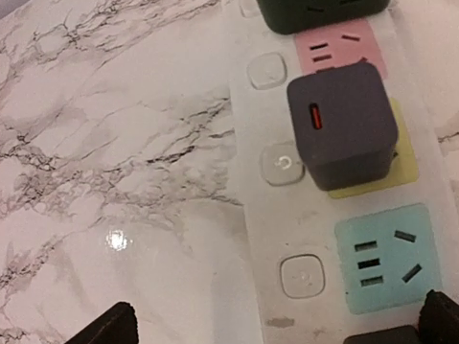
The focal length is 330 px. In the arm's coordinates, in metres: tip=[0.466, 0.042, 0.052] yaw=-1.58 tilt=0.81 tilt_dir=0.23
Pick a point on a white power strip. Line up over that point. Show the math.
White power strip: at (292, 218)
Spot straight below the gripper: (286, 316)
Offset right in the image ≈ 0.004 m
Offset up in the image ≈ 0.035 m
Image right, in the arm's axes = (cos(yaw), sin(yaw)) = (cos(-1.58), sin(-1.58)) = (-0.009, -1.000)
Image up, in the arm's axes = (-sin(yaw), cos(yaw)) = (1.000, -0.009)
Move = offset right × image right + offset up × image up = 0.004 × (-0.009, -1.000) + 0.035 × (1.000, -0.009) = (0.035, -0.004) m
Target = tip + move = (0.466, 0.042) + (0.035, -0.004) = (0.501, 0.038) m
Length of the move = √(0.035² + (-0.004)²) = 0.035 m
Lined up already (within 0.02 m)? 0.035 ≥ 0.02, so no
